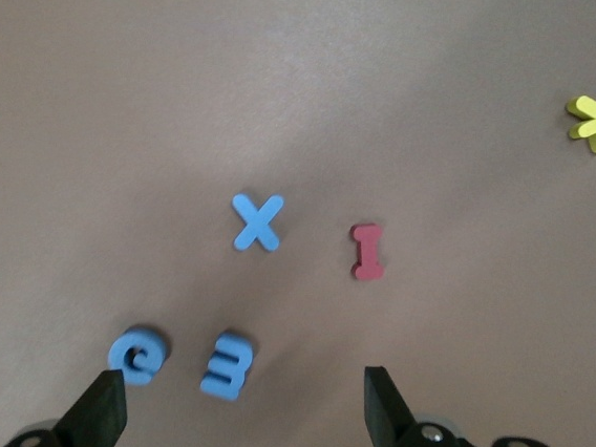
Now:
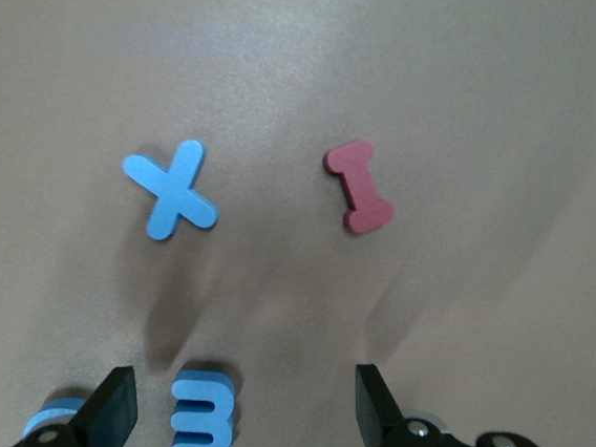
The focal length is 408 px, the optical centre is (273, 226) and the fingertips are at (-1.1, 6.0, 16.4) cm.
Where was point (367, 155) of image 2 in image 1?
[378, 235]
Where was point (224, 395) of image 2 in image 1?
[247, 355]
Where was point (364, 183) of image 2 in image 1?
[371, 250]
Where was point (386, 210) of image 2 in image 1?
[380, 270]
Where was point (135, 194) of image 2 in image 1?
[233, 218]
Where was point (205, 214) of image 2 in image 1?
[272, 242]
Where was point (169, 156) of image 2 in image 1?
[261, 202]
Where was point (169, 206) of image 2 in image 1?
[252, 231]
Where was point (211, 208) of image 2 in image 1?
[277, 239]
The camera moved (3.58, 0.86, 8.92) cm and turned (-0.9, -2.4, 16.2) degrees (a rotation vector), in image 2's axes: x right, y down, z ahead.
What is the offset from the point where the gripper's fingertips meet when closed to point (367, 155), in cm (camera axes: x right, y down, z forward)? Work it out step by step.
Match in image 1: (378, 235)
Lens distortion: small
With the camera's turn undone = (378, 235) rotated by (0.9, 2.4, -16.2) degrees = (394, 196)
Shift in y = 196 - 155 = 41 px
Pixels from centre = 196 - 226 = -30 px
Depth = (focal length × move down - pixels from centre × move ahead) / shift = (408 × 0.86 - (-30) × 8.92) / 41 = (350.88 - (-267.6)) / 41 = 618.48 / 41 = 15.1 cm
Right of the camera = (x - centre x) × depth / focal length = (367 - 273) × 15.1 / 408 = 3.5 cm
Down from the camera = (y - centre y) × depth / focal length = (155 - 226) × 15.1 / 408 = -2.6 cm
From the fingertips = (right, down, depth) - fingertips = (3.5, -2.6, 15.1) - (-1.1, 6.0, 16.4) = (4.6, -8.6, -1.3) cm
Between the fingers? no
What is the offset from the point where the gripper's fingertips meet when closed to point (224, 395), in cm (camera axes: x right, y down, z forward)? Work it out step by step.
Match in image 1: (247, 355)
Lens distortion: small
With the camera's turn undone = (247, 355) rotated by (0.9, 2.4, -16.2) degrees = (300, 348)
Shift in x = 300 - 224 = 76 px
Pixels from centre = 300 - 273 = 27 px
Depth = (focal length × move right - pixels from centre × move ahead) / shift = (408 × 3.58 - 27 × 8.92) / 76 = (1460.64 - 240.84) / 76 = 1219.8 / 76 = 16.1 cm
Right of the camera = (x - centre x) × depth / focal length = (224 - 273) × 16.1 / 408 = -1.9 cm
Down from the camera = (y - centre y) × depth / focal length = (395 - 226) × 16.1 / 408 = 6.7 cm
From the fingertips = (right, down, depth) - fingertips = (-1.9, 6.7, 16.1) - (-1.1, 6.0, 16.4) = (-0.8, 0.7, -0.3) cm
Between the fingers? yes
